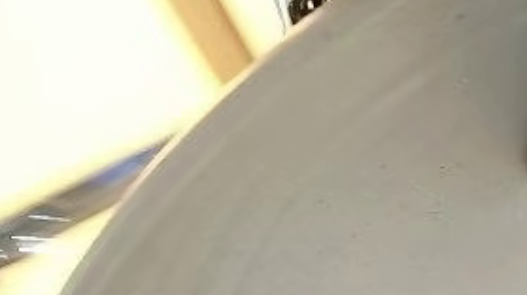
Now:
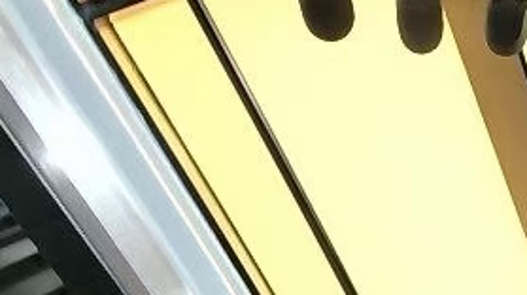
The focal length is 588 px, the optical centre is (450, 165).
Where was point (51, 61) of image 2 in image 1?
out of view
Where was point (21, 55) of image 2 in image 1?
out of view
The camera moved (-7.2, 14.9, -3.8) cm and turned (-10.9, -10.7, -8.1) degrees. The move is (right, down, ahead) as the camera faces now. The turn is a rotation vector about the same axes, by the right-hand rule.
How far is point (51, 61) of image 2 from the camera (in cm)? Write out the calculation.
Same point in image 1: out of view, so can't triangulate
Depth ≈ 34.1 cm
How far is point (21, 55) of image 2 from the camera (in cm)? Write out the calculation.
Same point in image 1: out of view, so can't triangulate
Depth ≈ 32.4 cm
